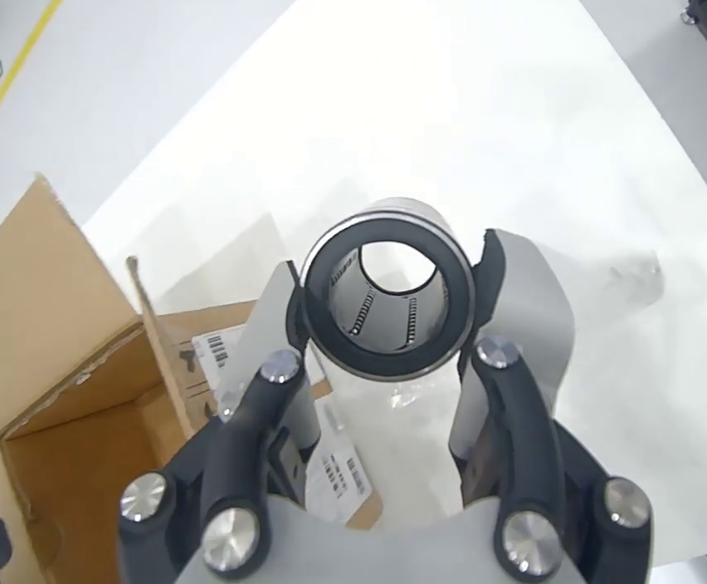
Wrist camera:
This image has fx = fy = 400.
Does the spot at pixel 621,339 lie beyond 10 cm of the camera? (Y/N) Y
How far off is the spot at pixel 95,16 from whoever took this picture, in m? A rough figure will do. 1.80
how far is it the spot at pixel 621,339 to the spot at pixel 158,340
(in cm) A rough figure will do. 33
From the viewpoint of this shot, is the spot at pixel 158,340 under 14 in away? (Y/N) Y
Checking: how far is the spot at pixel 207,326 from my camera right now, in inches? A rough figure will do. 13
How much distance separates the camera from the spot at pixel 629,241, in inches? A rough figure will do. 11
